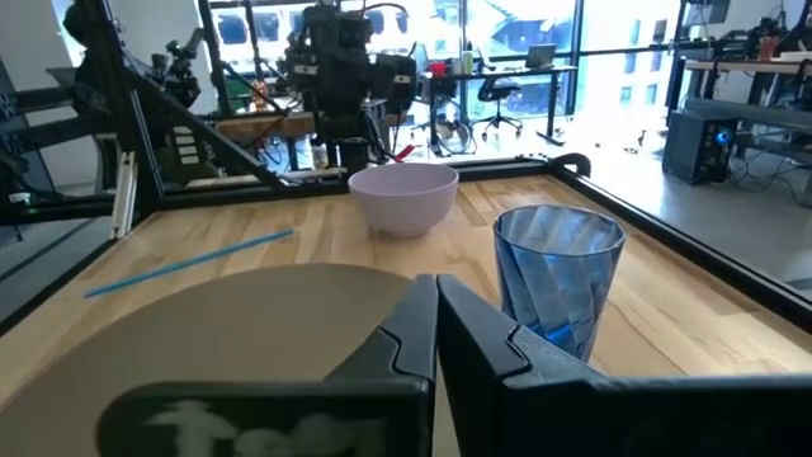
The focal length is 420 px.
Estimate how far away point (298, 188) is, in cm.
73.5
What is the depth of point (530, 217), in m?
0.320
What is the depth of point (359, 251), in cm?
52.9
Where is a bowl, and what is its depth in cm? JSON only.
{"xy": [421, 201], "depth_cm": 50.1}
